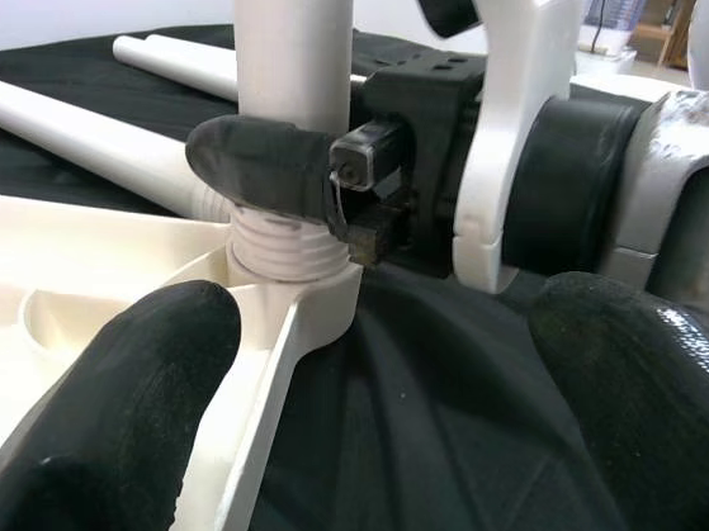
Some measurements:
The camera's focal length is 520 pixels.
Could you estimate how far the point at (272, 270) is from the camera? Reply in plain English. Its depth is about 18.9 cm.
hey which is further back, the point at (521, 13) or the point at (464, 496)
Reply in plain English. The more distant is the point at (464, 496).
Can you tell how far the point at (209, 148) is from the camera? Reply in plain English. Roughly 16.9 cm.
For this image, determine the depth of the point at (442, 518). Reply in plain English. 16.5 cm or so.
Checking: how far is the point at (614, 313) from my camera right now? Reply in plain English. It's roughly 7.9 cm from the lens.
Please determine how far apart the point at (614, 313) and the point at (209, 148) are. Reply in plain English. 13.3 cm or so.
is the camera less than 19 cm away from the point at (315, 50) Yes.
what is distance between the point at (442, 518) and the point at (272, 270)
Reply in plain English. approx 10.2 cm
